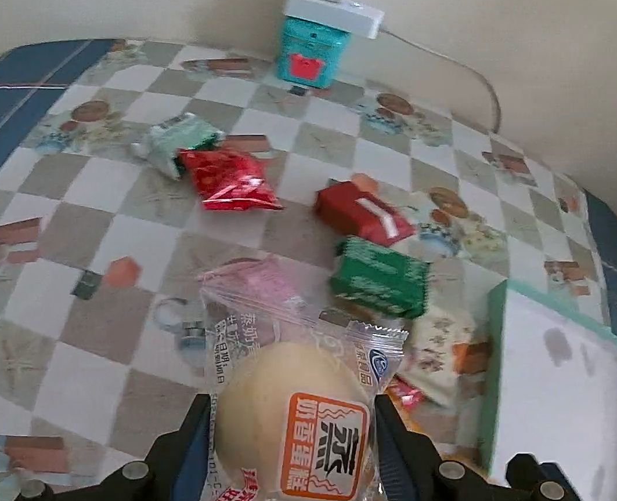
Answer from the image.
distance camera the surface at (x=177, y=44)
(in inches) The surface at (x=177, y=44) sits about 17.4 in away.
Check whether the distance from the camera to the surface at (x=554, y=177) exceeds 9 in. yes
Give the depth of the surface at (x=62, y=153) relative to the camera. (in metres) Maybe 0.308 m.
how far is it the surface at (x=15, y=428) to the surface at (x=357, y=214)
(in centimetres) The distance is about 32.3 cm.
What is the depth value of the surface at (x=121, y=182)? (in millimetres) About 303 mm.
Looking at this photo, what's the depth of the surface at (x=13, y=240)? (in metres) Maybe 0.248 m.
